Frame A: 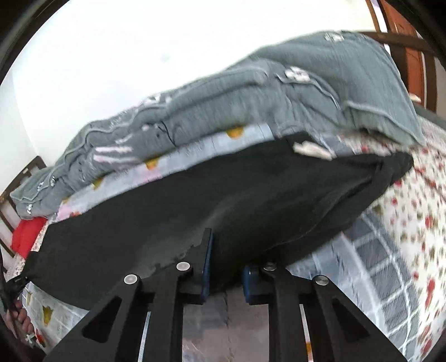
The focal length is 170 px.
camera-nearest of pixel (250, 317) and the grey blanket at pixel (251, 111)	pixel (250, 317)
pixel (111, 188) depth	438 mm
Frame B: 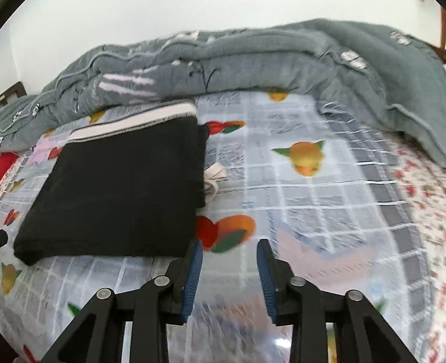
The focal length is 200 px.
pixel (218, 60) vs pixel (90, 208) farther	pixel (218, 60)
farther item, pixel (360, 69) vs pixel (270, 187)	pixel (360, 69)
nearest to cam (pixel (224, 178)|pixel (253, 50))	pixel (224, 178)
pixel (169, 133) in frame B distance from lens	255 mm
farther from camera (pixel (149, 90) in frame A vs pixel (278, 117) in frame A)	pixel (149, 90) in frame A
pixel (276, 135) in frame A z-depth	366 mm
